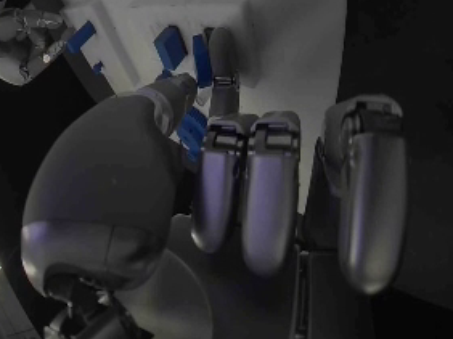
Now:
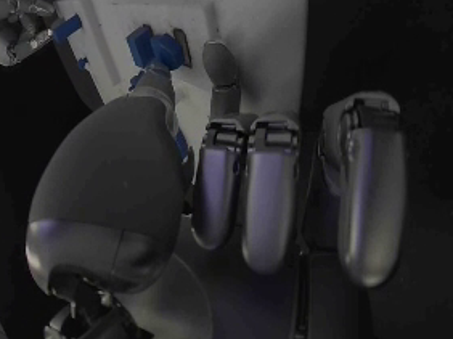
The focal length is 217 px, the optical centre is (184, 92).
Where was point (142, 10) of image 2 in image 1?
[166, 11]
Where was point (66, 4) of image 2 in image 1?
[75, 11]
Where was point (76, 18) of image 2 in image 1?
[88, 25]
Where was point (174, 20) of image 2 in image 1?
[205, 19]
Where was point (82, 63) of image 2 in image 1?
[97, 68]
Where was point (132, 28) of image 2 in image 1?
[156, 30]
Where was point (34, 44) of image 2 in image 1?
[46, 58]
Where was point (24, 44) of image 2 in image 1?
[36, 60]
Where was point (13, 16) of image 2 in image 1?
[21, 34]
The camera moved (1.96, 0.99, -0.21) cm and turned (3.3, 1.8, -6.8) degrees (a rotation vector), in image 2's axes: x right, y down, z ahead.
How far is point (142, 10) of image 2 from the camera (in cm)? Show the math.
In image 1: (166, 11)
Lens distortion: too large to triangulate
Depth ≈ 15.6 cm
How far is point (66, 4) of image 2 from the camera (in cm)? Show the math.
In image 1: (75, 11)
Lens distortion: too large to triangulate
Depth ≈ 26.5 cm
